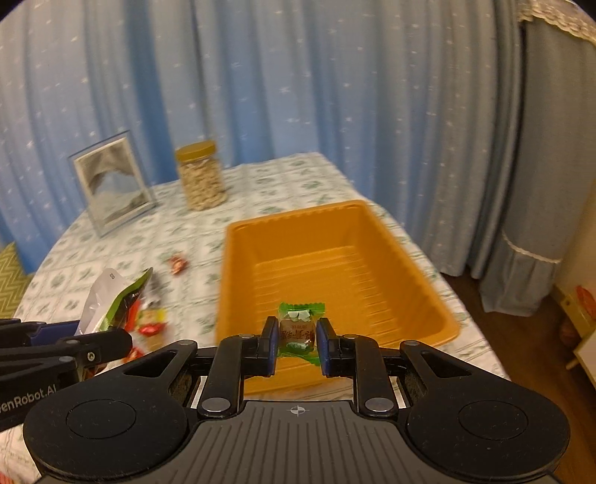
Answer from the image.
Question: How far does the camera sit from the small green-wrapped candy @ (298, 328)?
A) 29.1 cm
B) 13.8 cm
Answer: B) 13.8 cm

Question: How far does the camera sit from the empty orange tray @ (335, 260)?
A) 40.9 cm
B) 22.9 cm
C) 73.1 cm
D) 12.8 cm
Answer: A) 40.9 cm

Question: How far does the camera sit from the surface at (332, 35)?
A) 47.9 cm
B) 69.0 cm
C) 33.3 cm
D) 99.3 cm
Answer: B) 69.0 cm

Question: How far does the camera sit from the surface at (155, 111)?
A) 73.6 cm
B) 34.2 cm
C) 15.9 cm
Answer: A) 73.6 cm

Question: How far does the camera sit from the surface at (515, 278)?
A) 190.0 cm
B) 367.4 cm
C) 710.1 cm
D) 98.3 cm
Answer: D) 98.3 cm

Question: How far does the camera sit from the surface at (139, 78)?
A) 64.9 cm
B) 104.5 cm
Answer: A) 64.9 cm

